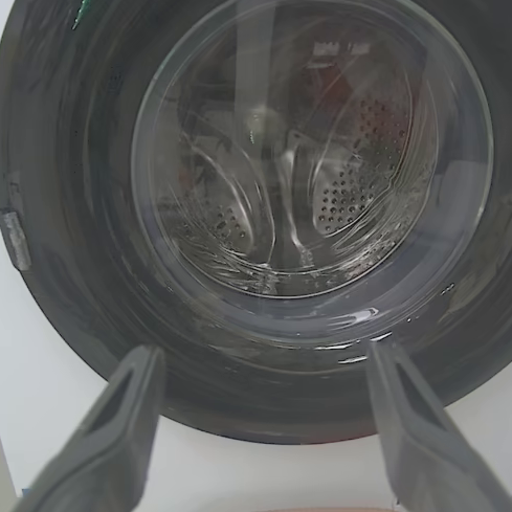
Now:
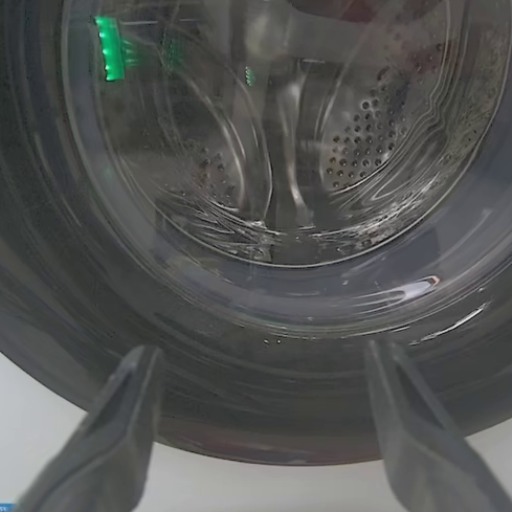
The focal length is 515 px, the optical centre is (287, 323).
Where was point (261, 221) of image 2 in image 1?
[266, 263]
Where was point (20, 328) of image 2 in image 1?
[101, 346]
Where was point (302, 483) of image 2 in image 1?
[306, 465]
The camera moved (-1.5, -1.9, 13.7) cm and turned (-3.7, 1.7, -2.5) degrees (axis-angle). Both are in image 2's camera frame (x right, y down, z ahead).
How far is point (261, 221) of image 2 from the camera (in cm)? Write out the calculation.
Match in image 1: (266, 263)
Lens distortion: small
Corrected for the turn = (266, 263) rotated by (3.7, -1.7, 2.5) degrees = (254, 228)
Parallax in x = 254 − 261 = -7 px, too small to triangulate
Depth by eye ≈ 37.2 cm
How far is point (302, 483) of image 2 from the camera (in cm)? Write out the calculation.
Match in image 1: (306, 465)
Lens distortion: small
Corrected for the turn = (306, 465) rotated by (3.7, -1.7, 2.5) degrees = (285, 430)
Parallax in y = 430 − 483 = -53 px
Pixels from centre = 430 − 323 = 107 px
Depth = (focal length × move down − pixels from centre × move ahead) / parallax = (515 × (-1.9) − 107 × 13.7) / (-53) = (-978.5 − 1465.9) / (-53) = -2444.4 / (-53) = 46.1 cm
